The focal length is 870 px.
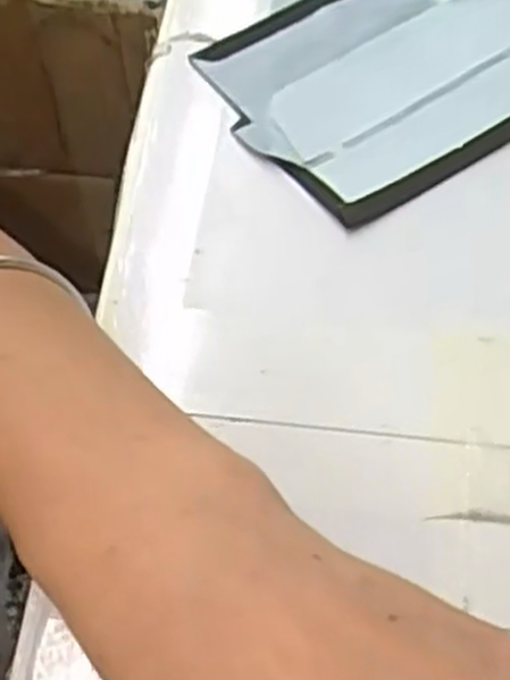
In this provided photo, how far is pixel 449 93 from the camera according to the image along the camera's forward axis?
36.0cm

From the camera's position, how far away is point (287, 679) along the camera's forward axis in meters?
0.157

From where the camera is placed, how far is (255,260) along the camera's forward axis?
1.041 ft

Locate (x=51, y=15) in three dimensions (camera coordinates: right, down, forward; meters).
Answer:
(-0.100, -0.159, 0.471)

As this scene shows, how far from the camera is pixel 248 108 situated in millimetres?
356

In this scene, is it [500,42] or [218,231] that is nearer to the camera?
[218,231]

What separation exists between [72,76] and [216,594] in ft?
1.301

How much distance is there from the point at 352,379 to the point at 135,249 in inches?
3.56

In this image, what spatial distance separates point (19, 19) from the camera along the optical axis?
47.7 cm

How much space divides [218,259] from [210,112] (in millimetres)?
68

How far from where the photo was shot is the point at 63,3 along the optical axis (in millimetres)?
465

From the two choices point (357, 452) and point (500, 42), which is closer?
point (357, 452)

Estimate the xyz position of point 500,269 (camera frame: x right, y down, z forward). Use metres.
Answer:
(0.089, -0.025, 0.317)

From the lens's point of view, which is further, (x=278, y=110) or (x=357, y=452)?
(x=278, y=110)

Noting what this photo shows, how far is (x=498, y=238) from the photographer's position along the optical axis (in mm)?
326

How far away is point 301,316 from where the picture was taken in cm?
30.5

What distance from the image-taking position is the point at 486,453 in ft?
0.909

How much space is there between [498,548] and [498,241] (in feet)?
0.395

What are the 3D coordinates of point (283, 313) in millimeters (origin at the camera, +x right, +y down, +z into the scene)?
(10, -8, 306)

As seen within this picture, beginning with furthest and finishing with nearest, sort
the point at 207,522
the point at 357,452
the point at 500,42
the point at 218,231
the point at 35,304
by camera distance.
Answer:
the point at 500,42 → the point at 218,231 → the point at 357,452 → the point at 35,304 → the point at 207,522

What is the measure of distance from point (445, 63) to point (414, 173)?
55 millimetres

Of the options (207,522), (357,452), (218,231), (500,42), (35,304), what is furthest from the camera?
(500,42)

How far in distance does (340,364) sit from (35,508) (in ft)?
0.437
